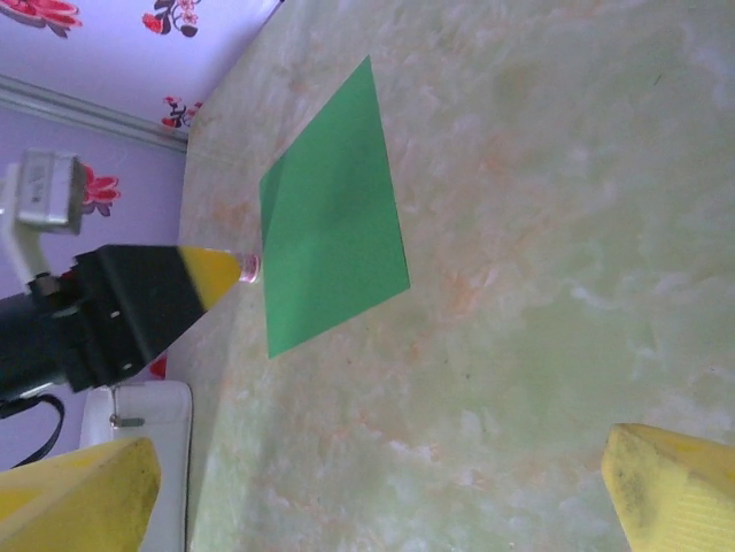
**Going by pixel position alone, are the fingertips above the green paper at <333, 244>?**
no

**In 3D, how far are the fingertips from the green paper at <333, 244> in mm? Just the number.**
272

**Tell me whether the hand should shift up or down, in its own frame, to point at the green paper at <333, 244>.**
down

